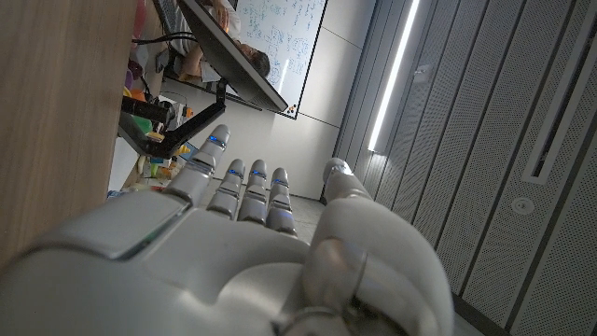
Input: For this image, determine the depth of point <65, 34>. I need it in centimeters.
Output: About 24.2 cm.
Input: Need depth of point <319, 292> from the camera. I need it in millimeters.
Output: About 51 mm.
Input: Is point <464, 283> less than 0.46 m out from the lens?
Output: No.
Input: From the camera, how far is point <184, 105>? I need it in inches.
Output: About 73.5 in.
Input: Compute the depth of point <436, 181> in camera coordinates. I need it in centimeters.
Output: About 136.0 cm.
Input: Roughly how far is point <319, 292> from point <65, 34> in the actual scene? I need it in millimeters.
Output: About 379 mm.
